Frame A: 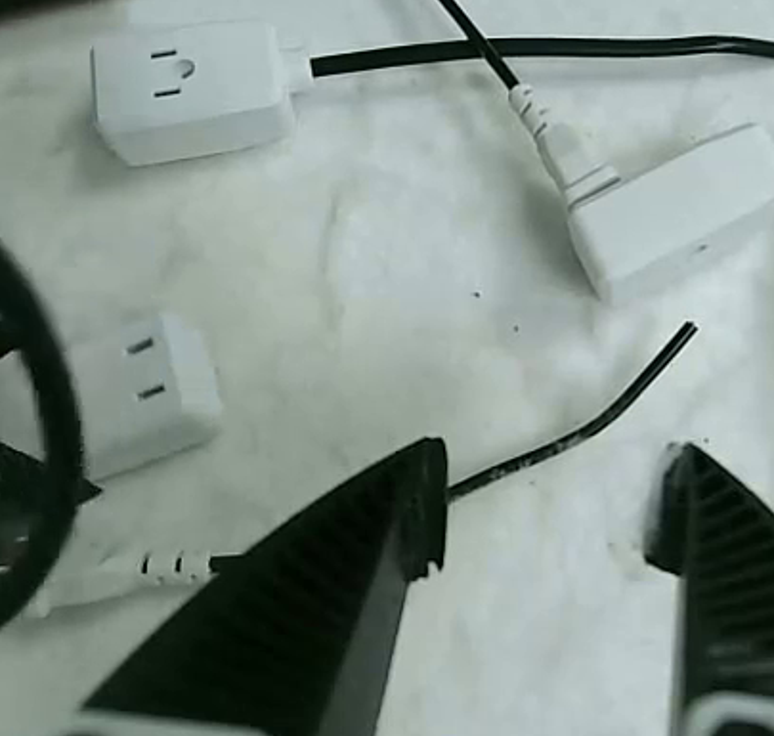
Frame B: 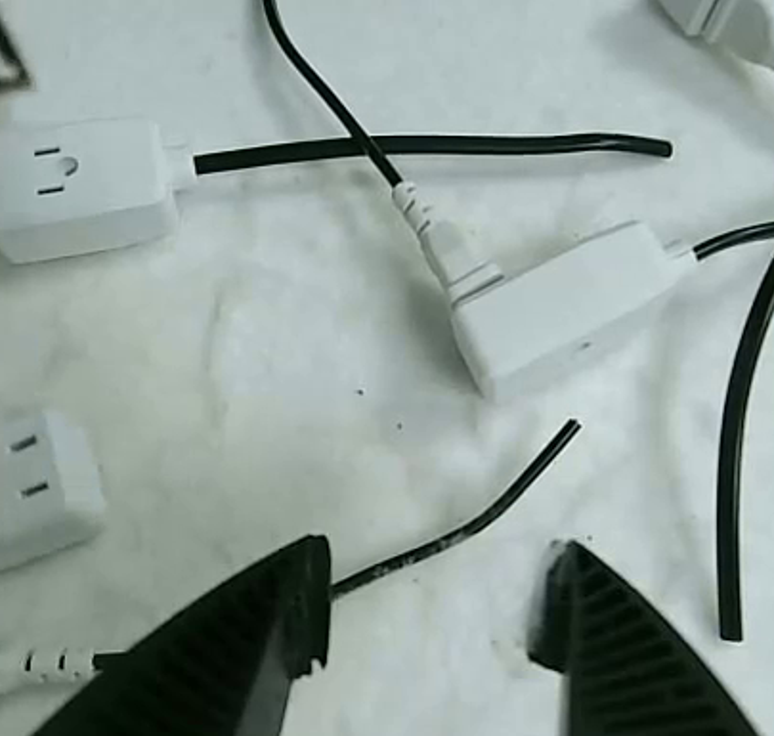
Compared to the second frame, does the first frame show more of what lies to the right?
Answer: no
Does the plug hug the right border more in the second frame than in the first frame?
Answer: no
